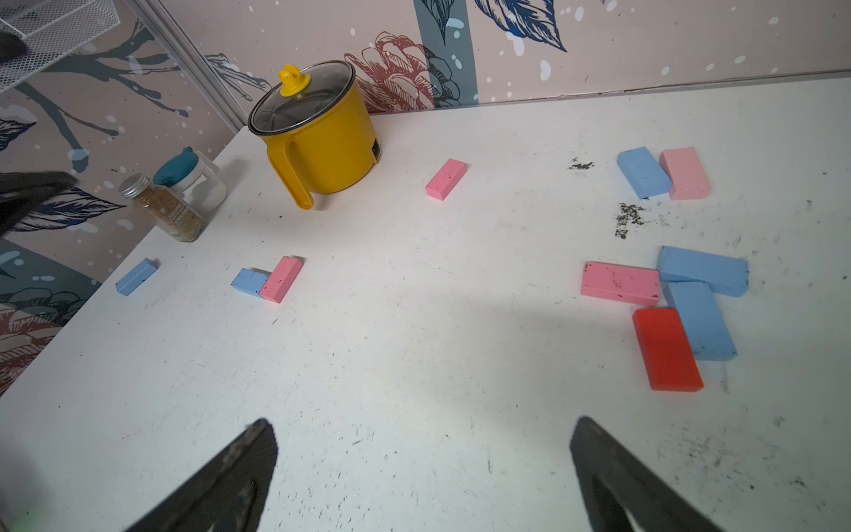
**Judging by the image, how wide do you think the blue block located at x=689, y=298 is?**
3.1 cm

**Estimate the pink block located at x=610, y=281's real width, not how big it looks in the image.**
3.2 cm

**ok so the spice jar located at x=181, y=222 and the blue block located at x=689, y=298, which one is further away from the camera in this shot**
Farther: the spice jar

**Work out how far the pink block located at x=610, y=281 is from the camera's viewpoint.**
Roughly 28.0 cm.

